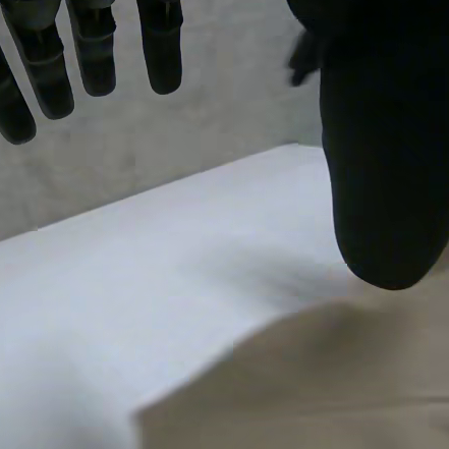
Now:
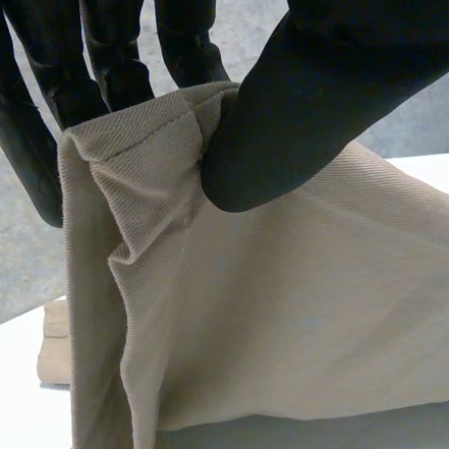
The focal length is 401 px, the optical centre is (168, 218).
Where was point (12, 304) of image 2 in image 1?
out of view
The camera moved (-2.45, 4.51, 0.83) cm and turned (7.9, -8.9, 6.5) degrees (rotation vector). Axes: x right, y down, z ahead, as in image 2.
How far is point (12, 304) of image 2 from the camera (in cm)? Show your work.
Match in image 1: out of view, so can't triangulate
Estimated depth ≈ 66.3 cm
